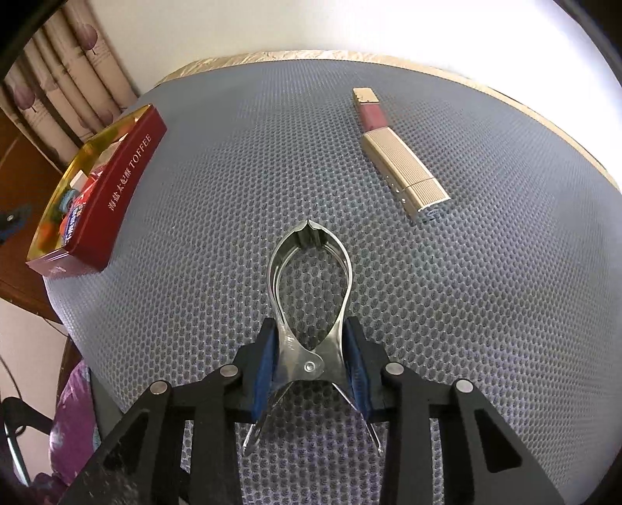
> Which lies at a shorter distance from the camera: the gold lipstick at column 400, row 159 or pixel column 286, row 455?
Pixel column 286, row 455
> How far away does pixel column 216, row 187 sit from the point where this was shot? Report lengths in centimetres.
17.9cm
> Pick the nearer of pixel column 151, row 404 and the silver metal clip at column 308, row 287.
Pixel column 151, row 404
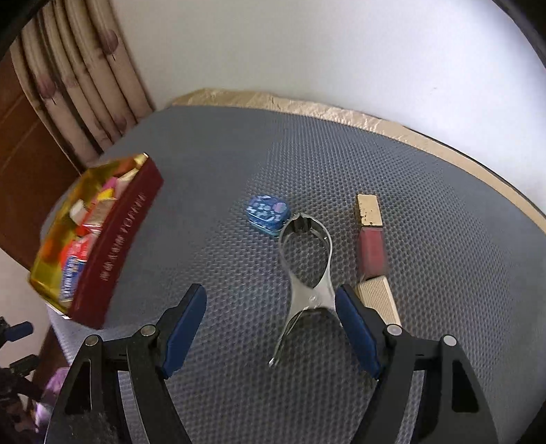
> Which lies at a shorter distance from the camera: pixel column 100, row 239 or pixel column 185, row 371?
Pixel column 185, row 371
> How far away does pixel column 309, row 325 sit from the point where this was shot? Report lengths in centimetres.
14.2cm
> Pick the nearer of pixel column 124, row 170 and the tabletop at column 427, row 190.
The tabletop at column 427, row 190
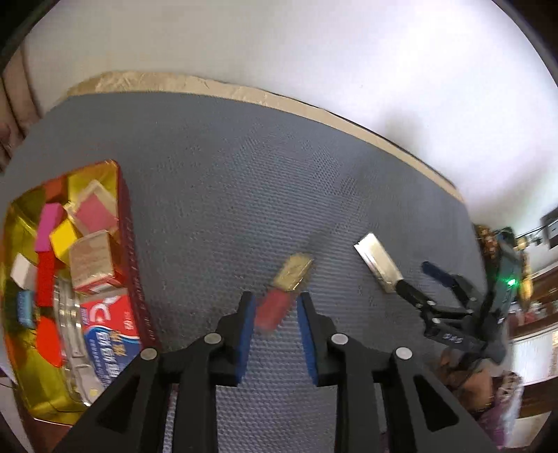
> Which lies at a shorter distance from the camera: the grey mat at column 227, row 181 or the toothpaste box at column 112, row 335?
The toothpaste box
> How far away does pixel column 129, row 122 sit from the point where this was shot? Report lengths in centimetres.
24.9cm
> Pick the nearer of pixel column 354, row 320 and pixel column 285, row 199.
Pixel column 354, row 320
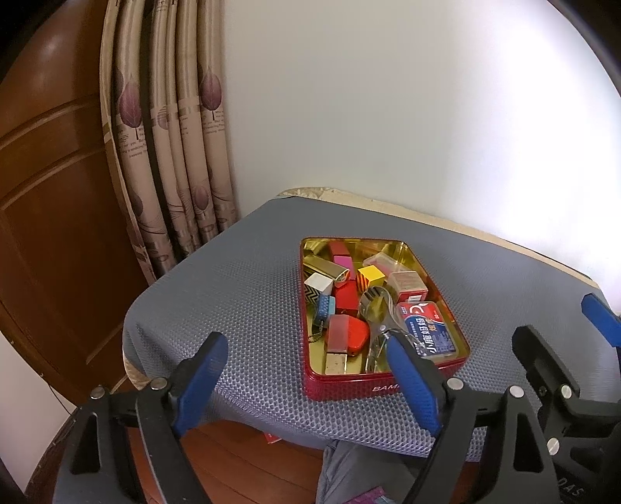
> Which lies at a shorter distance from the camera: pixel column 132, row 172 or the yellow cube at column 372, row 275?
The yellow cube at column 372, row 275
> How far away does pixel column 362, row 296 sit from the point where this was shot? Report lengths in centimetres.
31.5cm
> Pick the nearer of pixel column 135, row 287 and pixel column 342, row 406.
Pixel column 342, row 406
